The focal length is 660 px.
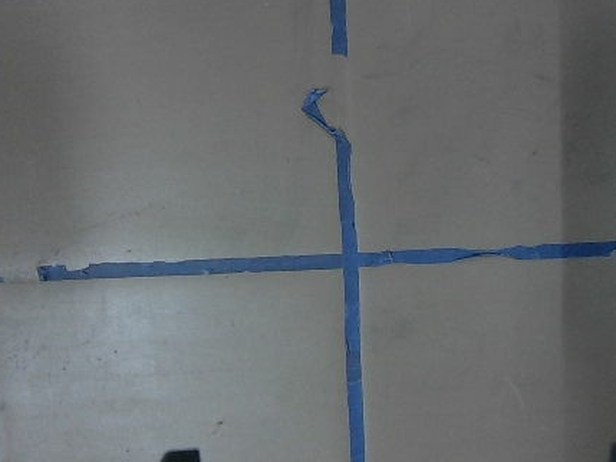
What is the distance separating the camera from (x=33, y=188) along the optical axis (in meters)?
0.455

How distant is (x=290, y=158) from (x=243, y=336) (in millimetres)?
126

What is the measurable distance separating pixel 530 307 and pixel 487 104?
140 millimetres

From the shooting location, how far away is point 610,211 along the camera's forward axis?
0.428m

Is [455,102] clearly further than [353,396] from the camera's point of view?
No

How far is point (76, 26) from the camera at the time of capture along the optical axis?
1.436ft

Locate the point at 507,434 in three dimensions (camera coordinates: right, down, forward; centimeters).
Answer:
(13.8, 14.1, 45.5)

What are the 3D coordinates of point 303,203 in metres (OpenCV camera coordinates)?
(-0.003, -0.019, 0.443)

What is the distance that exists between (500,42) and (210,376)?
29.6cm

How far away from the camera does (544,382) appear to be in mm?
448

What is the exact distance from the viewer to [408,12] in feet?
1.378

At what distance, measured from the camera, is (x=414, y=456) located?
1.516 ft

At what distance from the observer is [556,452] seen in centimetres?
45.4

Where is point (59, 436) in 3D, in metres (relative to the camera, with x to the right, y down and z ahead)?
(-0.173, 0.144, 0.480)

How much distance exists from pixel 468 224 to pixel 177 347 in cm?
21.5

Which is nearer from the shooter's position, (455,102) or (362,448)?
(455,102)

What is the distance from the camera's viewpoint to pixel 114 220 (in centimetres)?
45.4

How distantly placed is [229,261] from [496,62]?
0.722 feet

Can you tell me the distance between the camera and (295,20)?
1.399ft

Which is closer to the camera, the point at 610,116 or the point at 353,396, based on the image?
the point at 610,116

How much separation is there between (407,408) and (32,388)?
0.259 m
